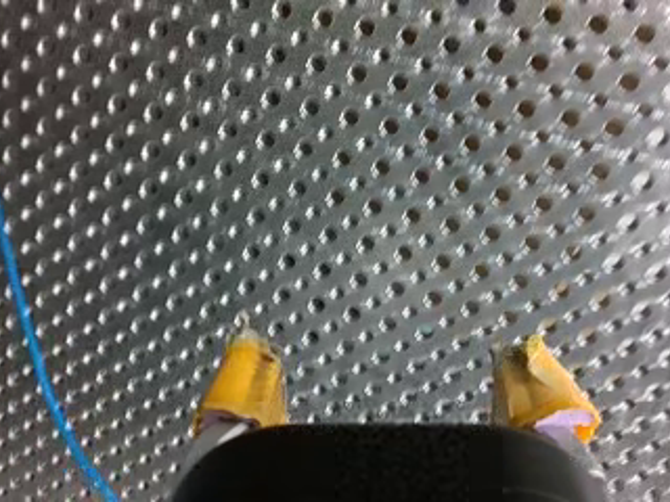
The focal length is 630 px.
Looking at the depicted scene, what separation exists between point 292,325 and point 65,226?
0.14 m

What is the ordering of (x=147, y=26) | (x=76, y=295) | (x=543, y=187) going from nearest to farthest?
(x=543, y=187) → (x=147, y=26) → (x=76, y=295)

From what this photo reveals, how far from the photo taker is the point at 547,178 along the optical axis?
0.29 meters

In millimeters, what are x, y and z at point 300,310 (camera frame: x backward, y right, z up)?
(-346, -19, -33)

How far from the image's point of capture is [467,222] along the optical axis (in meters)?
0.31

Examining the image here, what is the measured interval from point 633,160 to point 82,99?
0.900 ft

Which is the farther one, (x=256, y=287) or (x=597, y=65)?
(x=256, y=287)

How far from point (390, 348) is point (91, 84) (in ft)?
0.68

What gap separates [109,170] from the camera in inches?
13.70

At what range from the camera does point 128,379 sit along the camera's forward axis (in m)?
0.39

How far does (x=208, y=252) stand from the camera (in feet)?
1.14

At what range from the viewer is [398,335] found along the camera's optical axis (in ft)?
1.10

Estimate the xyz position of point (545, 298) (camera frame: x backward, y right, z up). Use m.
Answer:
(-0.310, 0.106, -0.024)

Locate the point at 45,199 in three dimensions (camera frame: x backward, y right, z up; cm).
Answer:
(-36.3, -15.9, 2.8)

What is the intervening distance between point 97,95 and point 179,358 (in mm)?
151

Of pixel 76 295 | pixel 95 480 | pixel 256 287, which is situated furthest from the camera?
pixel 95 480

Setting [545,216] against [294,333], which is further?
[294,333]

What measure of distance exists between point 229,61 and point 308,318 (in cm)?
13.8

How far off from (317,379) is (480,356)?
93 mm

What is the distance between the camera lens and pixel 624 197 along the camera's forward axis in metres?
0.29

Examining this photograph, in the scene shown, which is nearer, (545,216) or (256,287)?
(545,216)

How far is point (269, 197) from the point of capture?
33.1cm

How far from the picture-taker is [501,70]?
284 millimetres
